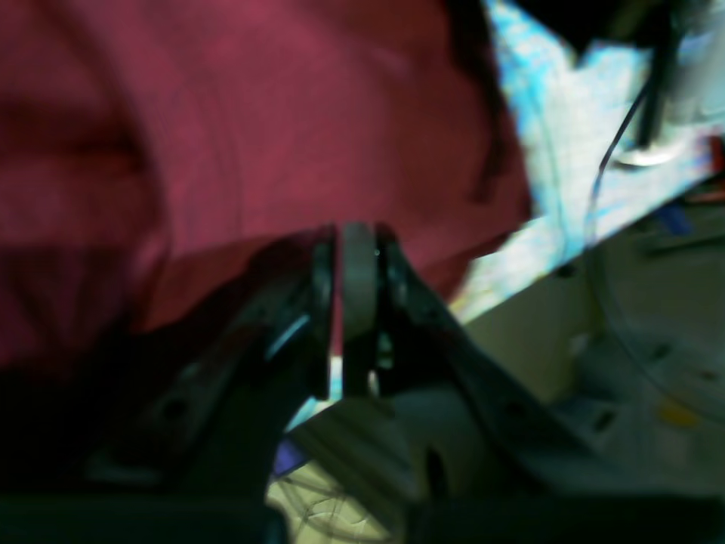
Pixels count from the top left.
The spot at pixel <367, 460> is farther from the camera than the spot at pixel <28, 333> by 0.15 m.
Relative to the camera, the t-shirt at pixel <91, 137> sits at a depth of 0.12 m.
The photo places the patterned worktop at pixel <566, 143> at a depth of 0.30 m.
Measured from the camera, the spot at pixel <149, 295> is 0.14 m away.
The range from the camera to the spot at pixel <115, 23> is 0.12 m.
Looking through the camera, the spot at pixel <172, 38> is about 0.13 m away.
